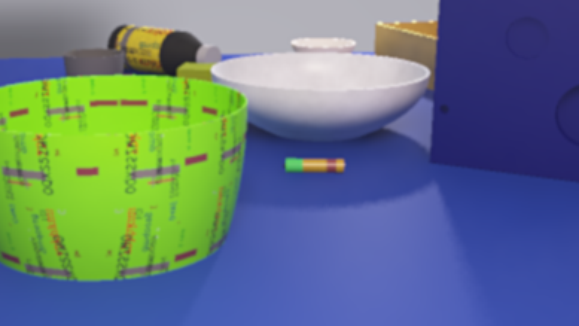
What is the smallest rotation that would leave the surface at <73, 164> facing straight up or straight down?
87 degrees
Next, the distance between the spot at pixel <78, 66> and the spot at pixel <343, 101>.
39.7 centimeters
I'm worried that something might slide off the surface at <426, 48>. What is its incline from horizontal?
90 degrees
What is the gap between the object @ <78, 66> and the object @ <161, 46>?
3.0 centimeters
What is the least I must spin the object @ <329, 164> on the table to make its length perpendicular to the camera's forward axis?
1 degree
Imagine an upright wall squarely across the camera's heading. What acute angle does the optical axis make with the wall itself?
74 degrees
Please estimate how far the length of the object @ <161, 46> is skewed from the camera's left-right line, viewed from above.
37 degrees
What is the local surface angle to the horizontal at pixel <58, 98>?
87 degrees
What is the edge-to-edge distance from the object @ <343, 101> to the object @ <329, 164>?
5.1 centimeters
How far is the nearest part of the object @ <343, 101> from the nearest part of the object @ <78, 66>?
20.3 centimeters
